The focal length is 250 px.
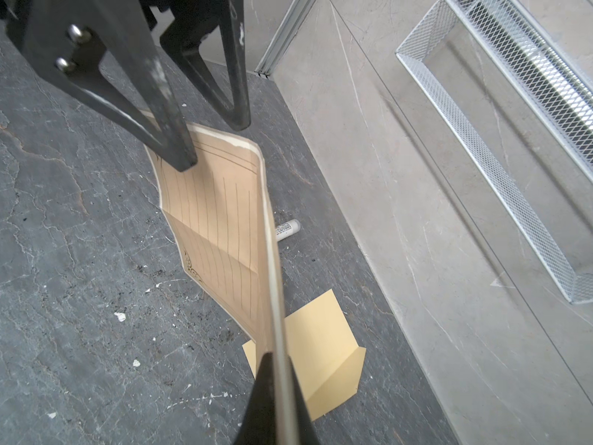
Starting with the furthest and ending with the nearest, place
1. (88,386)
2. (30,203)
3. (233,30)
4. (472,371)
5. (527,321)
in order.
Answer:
(472,371) > (527,321) > (30,203) > (88,386) > (233,30)

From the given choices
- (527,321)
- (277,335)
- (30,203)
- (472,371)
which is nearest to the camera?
(277,335)

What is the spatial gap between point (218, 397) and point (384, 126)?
0.579 metres

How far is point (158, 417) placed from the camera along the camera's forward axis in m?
0.256

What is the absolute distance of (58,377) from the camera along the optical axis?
8.73 inches

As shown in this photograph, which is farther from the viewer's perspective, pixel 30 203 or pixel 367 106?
pixel 367 106

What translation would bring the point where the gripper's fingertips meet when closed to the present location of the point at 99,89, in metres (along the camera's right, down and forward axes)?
(-0.091, -0.114, 0.025)

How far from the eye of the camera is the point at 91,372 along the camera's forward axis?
0.238m

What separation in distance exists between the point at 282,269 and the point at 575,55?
527 millimetres

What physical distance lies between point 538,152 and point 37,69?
2.004 ft

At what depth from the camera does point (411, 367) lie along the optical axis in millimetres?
553

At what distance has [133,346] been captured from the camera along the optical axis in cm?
26.8

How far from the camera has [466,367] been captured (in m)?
0.548

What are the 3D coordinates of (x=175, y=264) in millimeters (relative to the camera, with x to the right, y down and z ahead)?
(-169, 55, 335)

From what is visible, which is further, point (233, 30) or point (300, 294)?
point (300, 294)

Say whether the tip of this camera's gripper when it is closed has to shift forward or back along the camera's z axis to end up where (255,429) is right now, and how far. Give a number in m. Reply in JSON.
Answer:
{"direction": "back", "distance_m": 0.033}

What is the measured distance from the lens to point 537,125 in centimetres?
43.5

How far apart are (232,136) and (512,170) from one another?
20.52 inches

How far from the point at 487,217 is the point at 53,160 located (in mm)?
695

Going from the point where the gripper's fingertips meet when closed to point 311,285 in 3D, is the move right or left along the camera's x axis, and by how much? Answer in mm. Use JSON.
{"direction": "right", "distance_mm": 34}

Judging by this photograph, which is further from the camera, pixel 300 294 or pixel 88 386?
pixel 300 294

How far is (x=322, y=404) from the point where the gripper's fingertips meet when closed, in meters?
0.327

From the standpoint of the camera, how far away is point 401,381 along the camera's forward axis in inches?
20.25

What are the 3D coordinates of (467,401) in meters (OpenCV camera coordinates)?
(0.359, 0.353, 0.553)

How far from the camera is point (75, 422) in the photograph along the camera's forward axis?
0.712 feet

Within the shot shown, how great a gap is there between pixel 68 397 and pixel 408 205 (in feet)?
2.020

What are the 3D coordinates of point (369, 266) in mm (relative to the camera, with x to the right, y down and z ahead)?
(173, 101, 617)
